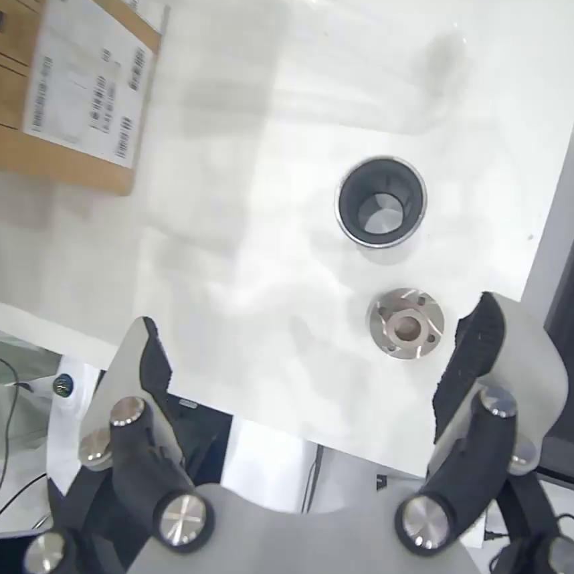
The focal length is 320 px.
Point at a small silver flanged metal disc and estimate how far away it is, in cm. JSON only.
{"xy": [407, 322], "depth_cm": 23.8}
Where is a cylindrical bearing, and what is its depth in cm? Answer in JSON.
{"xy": [380, 207], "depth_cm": 24.1}
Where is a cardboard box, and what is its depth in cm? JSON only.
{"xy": [26, 69], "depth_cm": 17.2}
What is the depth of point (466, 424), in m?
0.076
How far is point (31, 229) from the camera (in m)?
0.324
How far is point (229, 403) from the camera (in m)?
0.300
